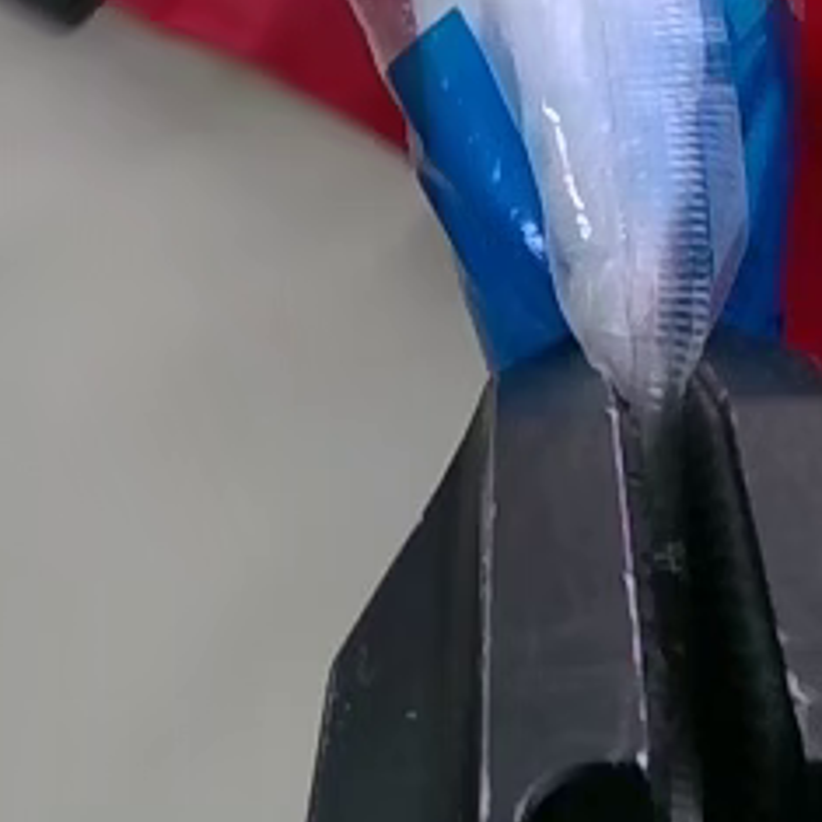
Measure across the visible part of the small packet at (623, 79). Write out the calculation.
Physical size ≈ 3.2 cm
Edges: (418, 165), (793, 10)
Size in the image = sqrt((793 - 418)^2 + (165 - 10)^2) = 406 px
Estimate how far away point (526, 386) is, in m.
0.08
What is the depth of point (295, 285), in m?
0.19
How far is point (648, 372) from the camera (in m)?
0.09
